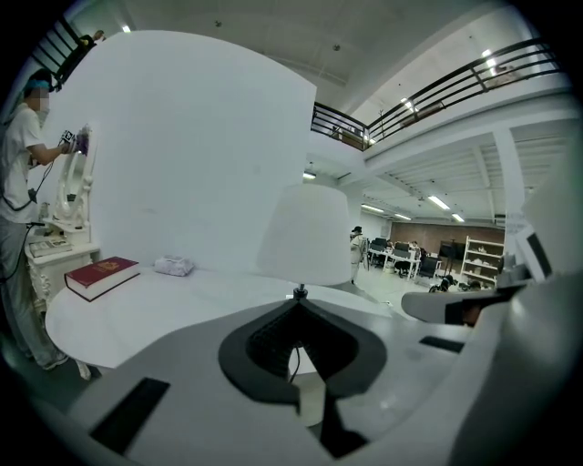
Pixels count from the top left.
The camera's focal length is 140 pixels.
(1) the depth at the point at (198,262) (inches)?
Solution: 24.2 inches.
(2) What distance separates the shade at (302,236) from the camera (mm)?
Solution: 236 millimeters.
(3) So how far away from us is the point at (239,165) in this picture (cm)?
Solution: 62.9 centimeters.
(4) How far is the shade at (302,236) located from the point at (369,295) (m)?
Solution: 3.039 meters.
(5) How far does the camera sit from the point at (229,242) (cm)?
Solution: 65.4 centimeters.
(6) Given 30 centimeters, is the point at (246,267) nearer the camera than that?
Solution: No.
